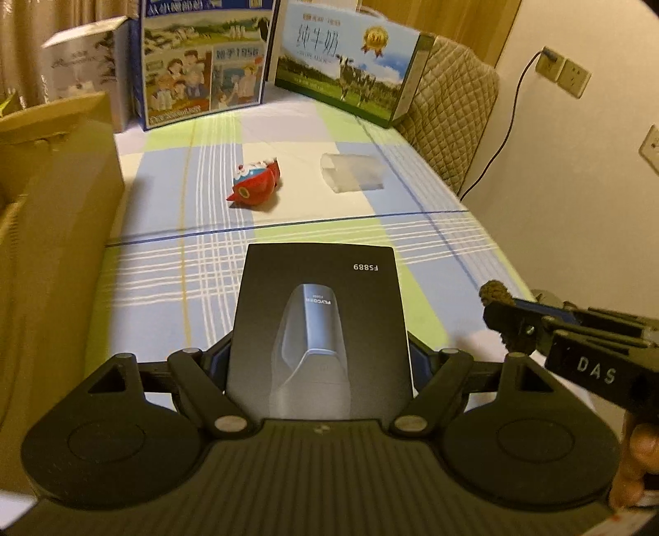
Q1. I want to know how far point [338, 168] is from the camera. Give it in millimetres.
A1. 411 millimeters

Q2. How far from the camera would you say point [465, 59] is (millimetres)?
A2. 633 millimeters

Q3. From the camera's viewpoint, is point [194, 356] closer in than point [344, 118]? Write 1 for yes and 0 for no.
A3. 1

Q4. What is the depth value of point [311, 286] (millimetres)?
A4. 138 millimeters

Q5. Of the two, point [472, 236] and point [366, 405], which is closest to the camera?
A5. Point [366, 405]

